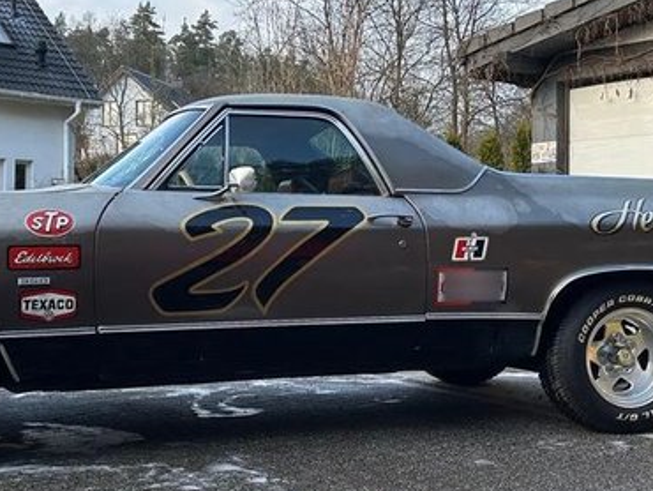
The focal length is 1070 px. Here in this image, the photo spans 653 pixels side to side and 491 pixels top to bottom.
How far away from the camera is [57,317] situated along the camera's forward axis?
4848 mm

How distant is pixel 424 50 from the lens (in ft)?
93.5

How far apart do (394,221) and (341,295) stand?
46 centimetres

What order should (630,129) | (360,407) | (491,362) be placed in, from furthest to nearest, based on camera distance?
(630,129), (360,407), (491,362)

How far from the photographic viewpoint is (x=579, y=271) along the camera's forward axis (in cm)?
564

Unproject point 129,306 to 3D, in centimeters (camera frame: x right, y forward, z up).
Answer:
(-91, 495, -28)

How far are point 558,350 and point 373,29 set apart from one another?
22.2m

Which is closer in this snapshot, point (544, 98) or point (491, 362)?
point (491, 362)

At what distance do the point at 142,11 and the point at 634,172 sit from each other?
174ft

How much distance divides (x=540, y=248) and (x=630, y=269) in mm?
541

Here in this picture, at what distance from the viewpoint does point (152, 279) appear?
4.97 metres

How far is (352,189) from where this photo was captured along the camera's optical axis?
5421 mm

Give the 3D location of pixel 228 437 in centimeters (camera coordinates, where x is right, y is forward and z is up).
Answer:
(-53, 577, -103)

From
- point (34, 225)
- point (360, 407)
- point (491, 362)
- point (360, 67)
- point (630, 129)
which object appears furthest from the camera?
point (360, 67)

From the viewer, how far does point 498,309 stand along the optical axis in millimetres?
5551

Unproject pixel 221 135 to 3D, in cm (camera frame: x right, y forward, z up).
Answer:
(-53, 532, 55)

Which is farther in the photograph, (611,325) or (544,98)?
(544,98)

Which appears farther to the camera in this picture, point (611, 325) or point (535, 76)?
point (535, 76)

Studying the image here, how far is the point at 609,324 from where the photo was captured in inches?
229

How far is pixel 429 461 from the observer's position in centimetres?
523

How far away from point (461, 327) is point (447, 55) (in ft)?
77.6

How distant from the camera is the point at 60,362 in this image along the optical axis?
16.1 feet

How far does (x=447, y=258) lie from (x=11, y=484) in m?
2.35
